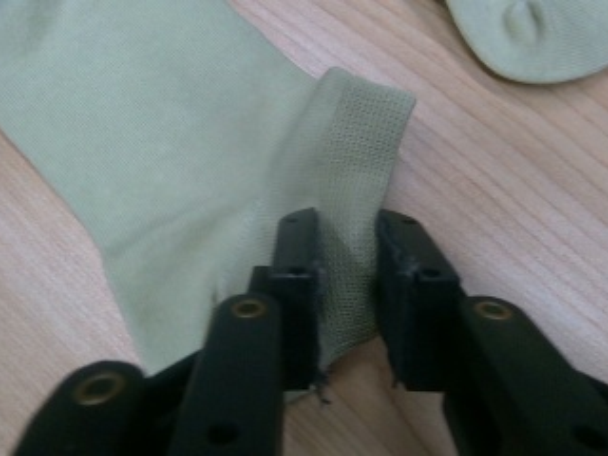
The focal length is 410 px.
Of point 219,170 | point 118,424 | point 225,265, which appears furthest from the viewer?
point 219,170

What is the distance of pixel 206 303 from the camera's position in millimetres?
94

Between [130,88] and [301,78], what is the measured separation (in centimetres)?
5.1

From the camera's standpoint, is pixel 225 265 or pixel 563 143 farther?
pixel 563 143

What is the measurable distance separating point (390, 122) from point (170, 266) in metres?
0.062

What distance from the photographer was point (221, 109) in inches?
4.79

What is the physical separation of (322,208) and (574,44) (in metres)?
0.100

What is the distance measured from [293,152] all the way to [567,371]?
0.070 m

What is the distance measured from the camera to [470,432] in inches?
2.58

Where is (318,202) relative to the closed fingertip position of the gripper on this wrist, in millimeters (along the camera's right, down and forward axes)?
(-6, -13, -14)

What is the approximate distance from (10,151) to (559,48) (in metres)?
0.170

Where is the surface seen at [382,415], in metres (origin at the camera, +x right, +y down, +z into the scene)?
(0.020, 0.047, 0.104)

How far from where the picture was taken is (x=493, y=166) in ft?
0.388

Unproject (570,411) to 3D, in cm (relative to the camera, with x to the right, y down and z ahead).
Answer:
(3.2, 2.2, 5.0)

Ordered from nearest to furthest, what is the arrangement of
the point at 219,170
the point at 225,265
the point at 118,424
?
the point at 118,424, the point at 225,265, the point at 219,170

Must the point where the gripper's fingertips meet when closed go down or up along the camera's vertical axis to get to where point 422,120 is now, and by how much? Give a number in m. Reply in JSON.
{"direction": "up", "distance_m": 0.038}

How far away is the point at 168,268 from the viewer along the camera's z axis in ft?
0.320

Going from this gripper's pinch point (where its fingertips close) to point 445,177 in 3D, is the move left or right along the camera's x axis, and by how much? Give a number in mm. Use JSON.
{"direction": "right", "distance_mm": 31}

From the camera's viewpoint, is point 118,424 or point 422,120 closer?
point 118,424

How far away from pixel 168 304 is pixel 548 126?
0.116 meters

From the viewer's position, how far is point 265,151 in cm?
11.5

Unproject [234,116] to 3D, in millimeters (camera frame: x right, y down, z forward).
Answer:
(-20, -33, 121)

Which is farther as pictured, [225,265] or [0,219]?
[0,219]

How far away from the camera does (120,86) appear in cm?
12.4

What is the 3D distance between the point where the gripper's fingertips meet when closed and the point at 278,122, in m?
0.042

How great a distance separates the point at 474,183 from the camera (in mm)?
117

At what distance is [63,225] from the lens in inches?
4.59
